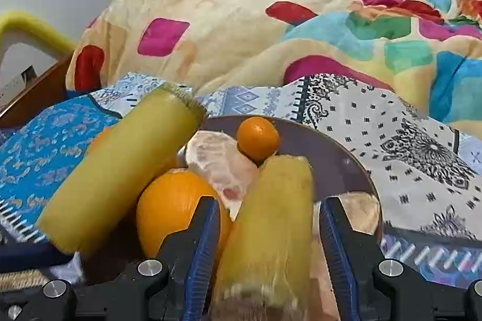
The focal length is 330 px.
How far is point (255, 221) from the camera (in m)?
0.14
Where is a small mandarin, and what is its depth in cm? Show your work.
Pixel: (258, 138)
Endpoints: (242, 153), (272, 123)
Span in the image = sqrt((272 - 242)^2 + (153 - 123)^2) = 42 px
True span ≈ 3.1 cm
Depth = focal length * true span / span in the image = 330 * 3.1 / 42 = 24.4 cm
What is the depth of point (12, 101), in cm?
52.4
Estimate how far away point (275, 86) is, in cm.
40.9
